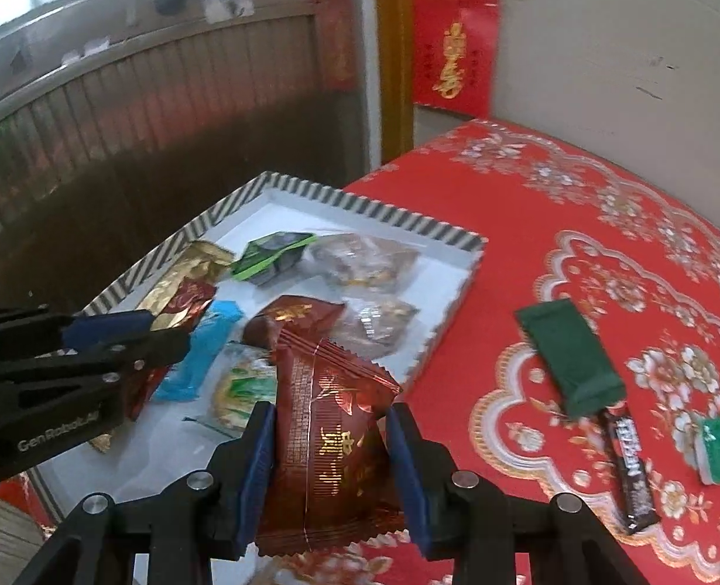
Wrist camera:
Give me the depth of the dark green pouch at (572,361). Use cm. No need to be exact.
The camera is 21 cm from the dark green pouch at (572,361).
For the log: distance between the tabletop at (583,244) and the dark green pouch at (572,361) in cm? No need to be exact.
I get 17 cm.
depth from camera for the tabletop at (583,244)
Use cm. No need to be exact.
About 32 cm.
